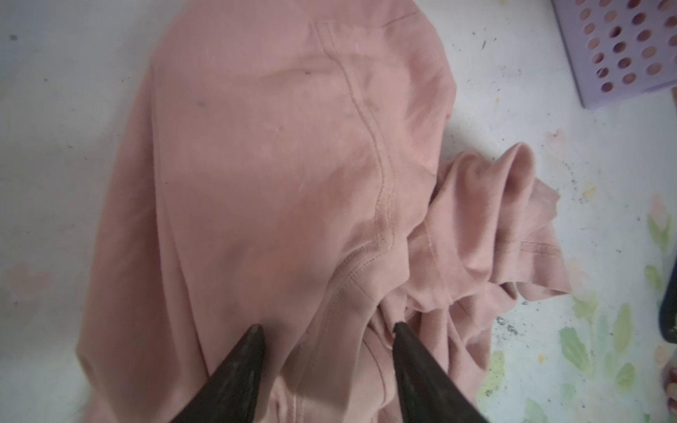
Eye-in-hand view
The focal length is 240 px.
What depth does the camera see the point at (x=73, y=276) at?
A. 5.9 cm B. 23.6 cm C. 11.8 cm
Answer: C.
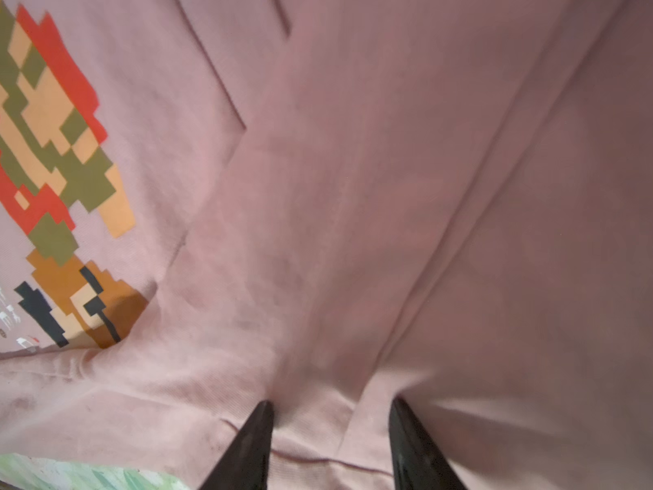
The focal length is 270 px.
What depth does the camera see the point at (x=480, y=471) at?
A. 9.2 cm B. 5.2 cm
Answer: A.
